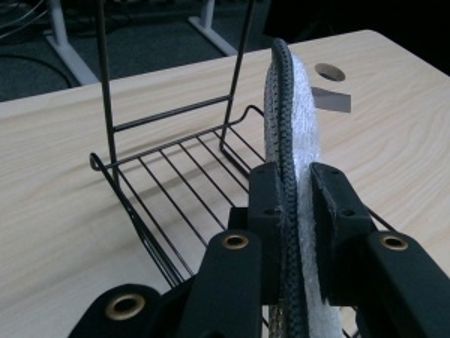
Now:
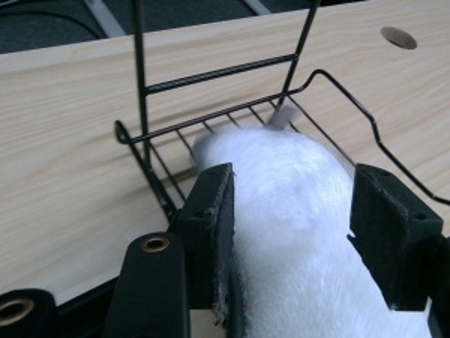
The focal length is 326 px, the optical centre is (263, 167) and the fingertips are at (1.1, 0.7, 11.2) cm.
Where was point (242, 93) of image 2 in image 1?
[193, 127]
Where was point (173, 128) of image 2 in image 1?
[136, 156]
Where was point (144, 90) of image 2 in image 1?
[112, 129]
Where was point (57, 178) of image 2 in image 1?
[43, 201]
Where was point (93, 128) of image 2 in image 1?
[70, 161]
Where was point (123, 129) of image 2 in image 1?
[97, 159]
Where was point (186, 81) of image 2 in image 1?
[147, 120]
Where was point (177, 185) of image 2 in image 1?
[142, 201]
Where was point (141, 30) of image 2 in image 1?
[107, 79]
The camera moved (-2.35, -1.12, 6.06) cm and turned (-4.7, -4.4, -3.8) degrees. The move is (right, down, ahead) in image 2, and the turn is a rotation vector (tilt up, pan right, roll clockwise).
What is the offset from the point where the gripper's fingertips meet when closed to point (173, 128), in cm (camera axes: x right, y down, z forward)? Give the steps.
In image 1: (136, 156)
Lens distortion: small
Corrected for the turn = (136, 156) rotated by (4.7, 4.4, 3.8) degrees = (165, 122)
Disparity in x = 165 − 173 = -8 px, too small to triangulate
Depth by eye ≈ 18.8 cm
Right of the camera = (x − centre x) × depth ÷ focal length = (173 − 263) × 18.8 ÷ 326 = -5.2 cm
Down from the camera = (y − centre y) × depth ÷ focal length = (128 − 167) × 18.8 ÷ 326 = -2.2 cm
From the fingertips = (right, down, depth) − fingertips = (-5.2, -2.2, 18.8) − (1.1, 0.7, 11.2) = (-6.3, -2.9, 7.6) cm
Between the fingers? no
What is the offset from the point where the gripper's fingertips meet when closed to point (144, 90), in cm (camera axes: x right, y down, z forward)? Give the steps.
In image 1: (112, 129)
Lens distortion: small
Corrected for the turn = (112, 129) rotated by (4.7, 4.4, 3.8) degrees = (143, 94)
Disparity in y = 94 − 90 = 4 px, too small to triangulate
Depth by eye ≈ 15.9 cm
Right of the camera = (x − centre x) × depth ÷ focal length = (144 − 263) × 15.9 ÷ 326 = -5.8 cm
Down from the camera = (y − centre y) × depth ÷ focal length = (90 − 167) × 15.9 ÷ 326 = -3.8 cm
From the fingertips = (right, down, depth) − fingertips = (-5.8, -3.8, 15.9) − (1.1, 0.7, 11.2) = (-6.9, -4.5, 4.7) cm
Between the fingers? no
